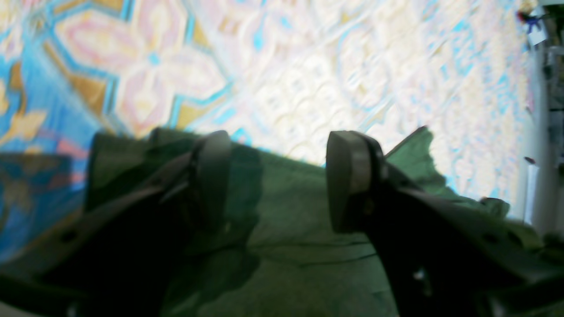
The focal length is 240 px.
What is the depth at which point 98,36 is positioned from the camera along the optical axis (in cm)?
12.3

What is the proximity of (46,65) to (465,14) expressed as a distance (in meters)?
0.54

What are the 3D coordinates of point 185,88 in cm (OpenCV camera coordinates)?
(-6.3, -4.5, 14.8)

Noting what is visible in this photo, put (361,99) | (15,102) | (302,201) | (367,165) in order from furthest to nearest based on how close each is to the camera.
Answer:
(361,99) > (302,201) > (15,102) > (367,165)

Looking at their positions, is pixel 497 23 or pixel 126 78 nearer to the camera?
pixel 126 78

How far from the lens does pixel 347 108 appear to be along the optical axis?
23.6 centimetres

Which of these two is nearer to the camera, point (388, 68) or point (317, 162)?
point (317, 162)

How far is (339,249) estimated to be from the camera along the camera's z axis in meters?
0.23

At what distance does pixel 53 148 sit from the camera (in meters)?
0.12

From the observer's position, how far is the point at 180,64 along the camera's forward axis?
146 mm

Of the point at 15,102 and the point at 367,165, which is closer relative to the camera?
the point at 367,165

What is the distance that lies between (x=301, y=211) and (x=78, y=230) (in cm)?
15.8

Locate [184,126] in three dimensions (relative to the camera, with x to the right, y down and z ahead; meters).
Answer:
(-0.063, -0.022, 0.149)

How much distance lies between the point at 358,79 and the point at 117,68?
20.3cm

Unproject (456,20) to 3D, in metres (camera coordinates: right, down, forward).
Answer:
(0.268, -0.222, 0.373)

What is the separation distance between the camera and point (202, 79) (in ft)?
0.50

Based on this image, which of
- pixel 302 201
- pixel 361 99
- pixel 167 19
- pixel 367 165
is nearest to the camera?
pixel 367 165

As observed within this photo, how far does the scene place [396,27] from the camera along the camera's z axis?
10.98 inches

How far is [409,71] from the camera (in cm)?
29.9

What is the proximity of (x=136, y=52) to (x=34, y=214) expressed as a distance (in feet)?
0.31

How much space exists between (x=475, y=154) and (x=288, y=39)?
0.45 meters

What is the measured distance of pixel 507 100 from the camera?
57.1 cm

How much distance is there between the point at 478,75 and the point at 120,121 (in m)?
0.56
